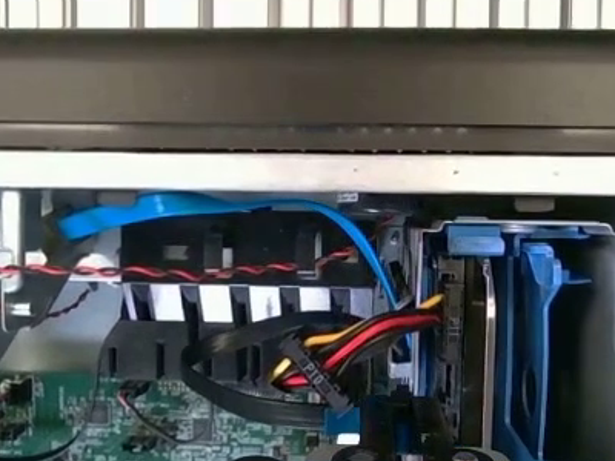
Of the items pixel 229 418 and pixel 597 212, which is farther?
pixel 229 418

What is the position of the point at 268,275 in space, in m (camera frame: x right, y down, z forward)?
(-0.015, 0.018, 0.242)

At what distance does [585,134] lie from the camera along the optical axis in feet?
0.54

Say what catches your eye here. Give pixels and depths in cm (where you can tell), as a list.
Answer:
- disk (465, 341): 18.8 cm
- blue data cable (217, 208)

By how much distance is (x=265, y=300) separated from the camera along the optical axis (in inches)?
9.83

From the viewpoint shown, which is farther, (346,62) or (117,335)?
(117,335)

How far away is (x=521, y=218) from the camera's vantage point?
181 mm

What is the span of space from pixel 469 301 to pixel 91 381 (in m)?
0.24

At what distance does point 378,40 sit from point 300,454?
23.9 cm

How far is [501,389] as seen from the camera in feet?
0.73

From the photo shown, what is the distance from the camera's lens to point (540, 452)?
0.20 m

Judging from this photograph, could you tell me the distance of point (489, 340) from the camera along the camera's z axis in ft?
0.62

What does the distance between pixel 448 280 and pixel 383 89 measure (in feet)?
0.20

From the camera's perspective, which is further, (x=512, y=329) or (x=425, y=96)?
(x=512, y=329)

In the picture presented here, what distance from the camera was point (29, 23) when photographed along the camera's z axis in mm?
367

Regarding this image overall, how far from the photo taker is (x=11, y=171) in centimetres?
18.5

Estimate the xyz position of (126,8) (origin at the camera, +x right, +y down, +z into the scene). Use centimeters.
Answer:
(-10.4, -12.8, 36.1)

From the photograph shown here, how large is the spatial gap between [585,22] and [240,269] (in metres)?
0.25
